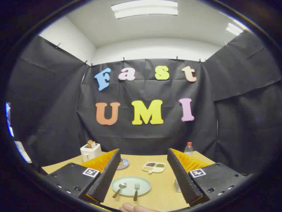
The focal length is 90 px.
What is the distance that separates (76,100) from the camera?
1034 millimetres

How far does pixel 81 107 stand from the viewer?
1.039m

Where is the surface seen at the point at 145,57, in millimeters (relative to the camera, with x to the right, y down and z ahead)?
(53, -882, 1309)

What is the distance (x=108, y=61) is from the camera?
1.417 meters

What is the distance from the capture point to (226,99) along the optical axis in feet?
2.468

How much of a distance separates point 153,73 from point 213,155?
1534 millimetres

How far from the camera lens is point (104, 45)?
157.7 centimetres

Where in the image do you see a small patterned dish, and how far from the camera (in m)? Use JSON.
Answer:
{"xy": [123, 164], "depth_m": 0.600}

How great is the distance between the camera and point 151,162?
24.73 inches

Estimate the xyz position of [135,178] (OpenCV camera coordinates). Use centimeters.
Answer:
(-4.2, 49.0, 40.0)

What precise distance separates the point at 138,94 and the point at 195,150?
1.068 meters

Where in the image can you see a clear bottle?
(189,149)

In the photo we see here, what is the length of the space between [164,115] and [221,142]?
0.867 metres

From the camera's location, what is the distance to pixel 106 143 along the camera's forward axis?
98.1 centimetres

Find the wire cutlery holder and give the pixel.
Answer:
[177, 186]

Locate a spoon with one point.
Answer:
(121, 186)

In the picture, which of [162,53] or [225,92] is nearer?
[225,92]

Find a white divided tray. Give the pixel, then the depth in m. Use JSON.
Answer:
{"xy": [153, 167], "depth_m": 0.539}

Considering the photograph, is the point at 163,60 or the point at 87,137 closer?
the point at 87,137

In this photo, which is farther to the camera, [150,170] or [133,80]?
[133,80]

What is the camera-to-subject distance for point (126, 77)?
1173 mm

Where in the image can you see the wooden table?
(162, 194)

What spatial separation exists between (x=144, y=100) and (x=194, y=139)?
2.742 feet
